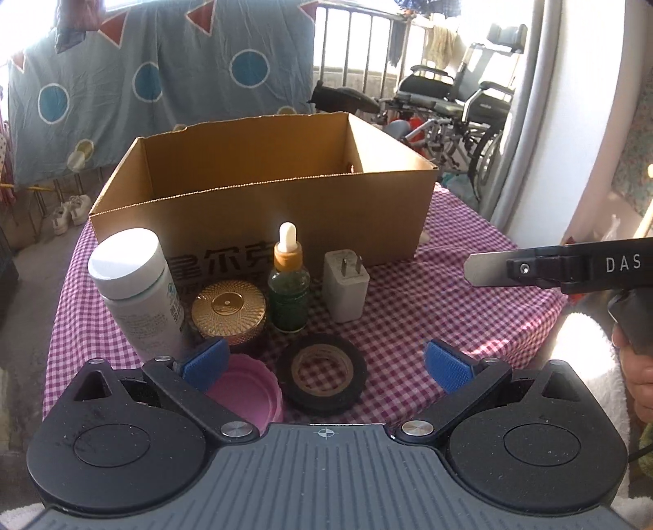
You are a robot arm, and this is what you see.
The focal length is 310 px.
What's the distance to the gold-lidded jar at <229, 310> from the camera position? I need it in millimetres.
Estimated at 201 mm.
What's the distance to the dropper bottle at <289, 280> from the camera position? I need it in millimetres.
Estimated at 211 mm.
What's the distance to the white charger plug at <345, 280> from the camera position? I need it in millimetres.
Estimated at 227 mm.
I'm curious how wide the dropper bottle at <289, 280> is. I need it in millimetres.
The dropper bottle at <289, 280>: about 29 mm.
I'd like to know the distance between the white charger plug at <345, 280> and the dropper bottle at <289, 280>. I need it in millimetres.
I get 43 mm.
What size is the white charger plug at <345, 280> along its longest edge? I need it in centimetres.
Somewhere around 6.0 cm.
